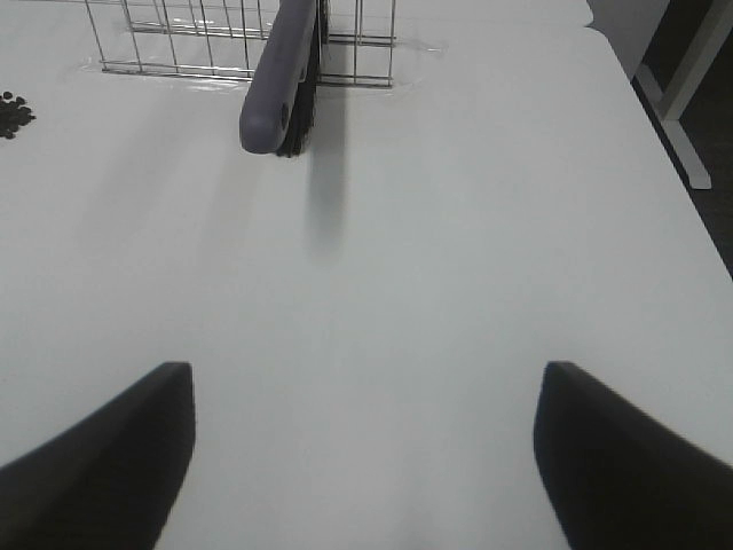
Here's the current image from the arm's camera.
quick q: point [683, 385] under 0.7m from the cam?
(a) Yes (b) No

a

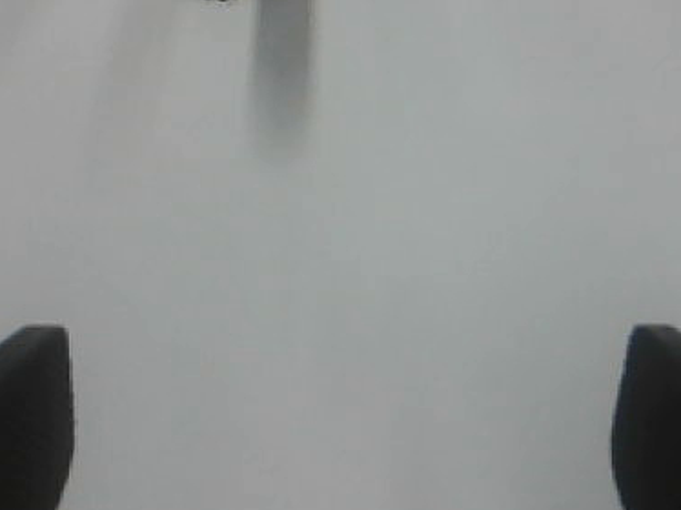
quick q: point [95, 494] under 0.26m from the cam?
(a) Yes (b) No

b

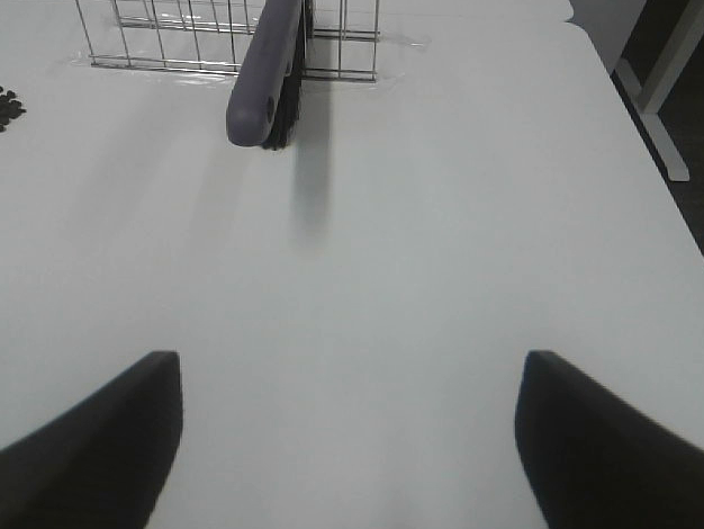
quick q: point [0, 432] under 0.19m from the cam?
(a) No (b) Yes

a

